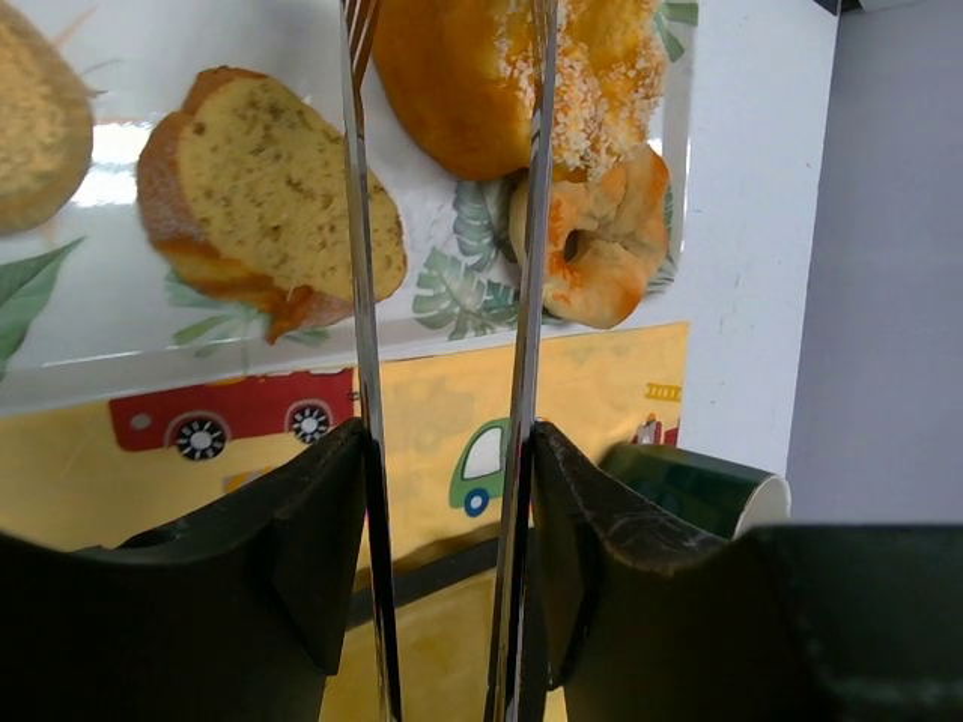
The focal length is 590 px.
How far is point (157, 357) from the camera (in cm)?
22.1
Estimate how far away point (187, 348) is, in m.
0.228
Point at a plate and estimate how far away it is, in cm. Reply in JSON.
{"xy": [98, 319], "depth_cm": 20.7}
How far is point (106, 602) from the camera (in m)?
0.048
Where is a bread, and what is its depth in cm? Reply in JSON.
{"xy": [243, 199], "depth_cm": 20.9}
